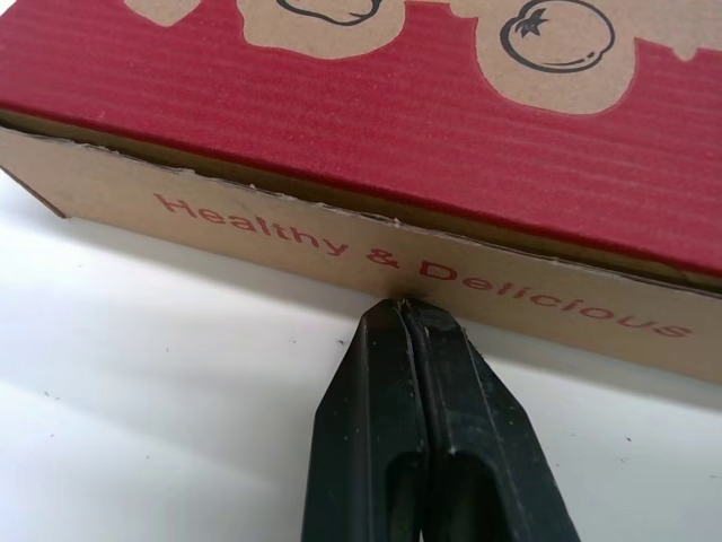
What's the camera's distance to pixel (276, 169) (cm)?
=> Roughly 7.0 centimetres.
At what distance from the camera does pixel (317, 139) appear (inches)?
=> Roughly 2.8 inches.
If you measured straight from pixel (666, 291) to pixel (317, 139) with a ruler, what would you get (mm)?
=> Roughly 60 millimetres.
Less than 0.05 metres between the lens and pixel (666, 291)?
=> No.
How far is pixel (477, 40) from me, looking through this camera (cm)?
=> Roughly 8.0 centimetres.
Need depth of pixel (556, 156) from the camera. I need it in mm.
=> Roughly 71 millimetres.
